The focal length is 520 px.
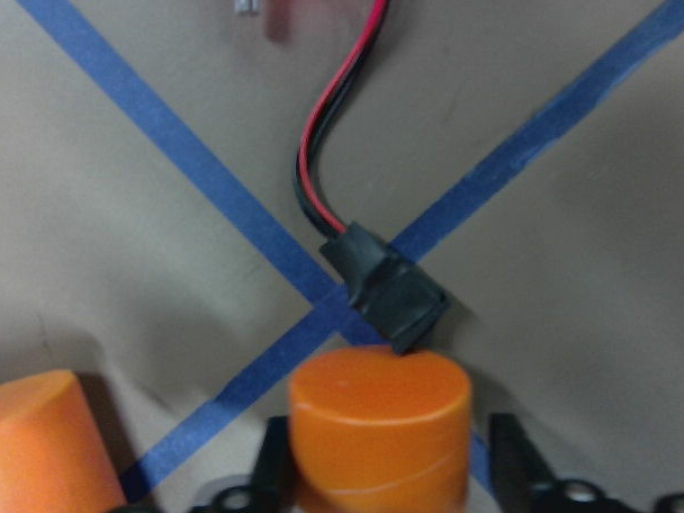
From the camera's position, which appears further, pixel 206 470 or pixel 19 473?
pixel 206 470

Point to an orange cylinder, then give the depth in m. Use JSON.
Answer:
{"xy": [379, 428], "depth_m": 0.112}

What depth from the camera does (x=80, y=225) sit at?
5.86 inches

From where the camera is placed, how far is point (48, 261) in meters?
0.151

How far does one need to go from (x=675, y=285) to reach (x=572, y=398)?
0.152 ft

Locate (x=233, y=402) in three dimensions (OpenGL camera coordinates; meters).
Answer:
(-0.033, -0.044, -0.159)

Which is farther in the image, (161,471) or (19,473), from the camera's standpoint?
(161,471)

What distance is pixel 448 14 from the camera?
142mm

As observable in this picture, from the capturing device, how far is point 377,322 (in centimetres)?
14.2

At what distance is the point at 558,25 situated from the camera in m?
0.143

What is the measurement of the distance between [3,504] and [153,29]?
12.4 centimetres

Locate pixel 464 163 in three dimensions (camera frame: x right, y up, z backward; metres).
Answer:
(0.035, 0.026, -0.148)

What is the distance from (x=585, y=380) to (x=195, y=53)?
14.9cm

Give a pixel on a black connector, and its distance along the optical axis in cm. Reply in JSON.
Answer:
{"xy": [386, 293], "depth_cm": 14.1}

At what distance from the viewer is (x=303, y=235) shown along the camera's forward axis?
15.1 cm

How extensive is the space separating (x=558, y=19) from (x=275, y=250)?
0.333 feet

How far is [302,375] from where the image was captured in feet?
0.446

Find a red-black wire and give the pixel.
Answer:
[306, 164]

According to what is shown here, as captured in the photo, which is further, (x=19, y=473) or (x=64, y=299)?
(x=64, y=299)

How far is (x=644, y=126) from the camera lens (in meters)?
0.148
